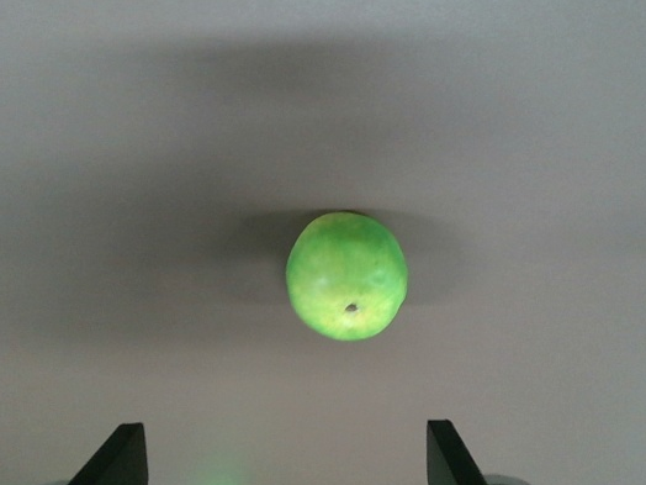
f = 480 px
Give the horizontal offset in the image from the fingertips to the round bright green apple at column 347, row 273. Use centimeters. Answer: 2.9 cm right
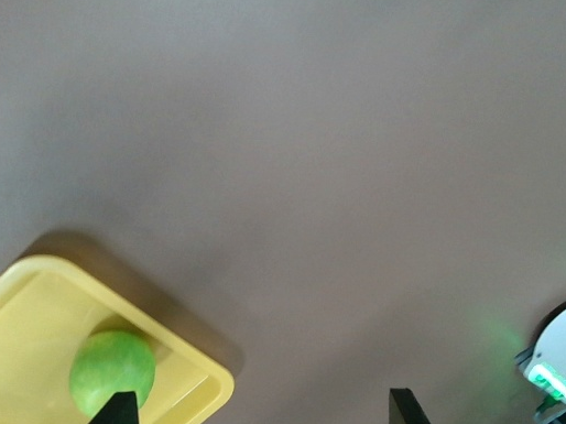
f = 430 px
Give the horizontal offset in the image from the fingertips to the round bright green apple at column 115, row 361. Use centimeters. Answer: 15.3 cm left
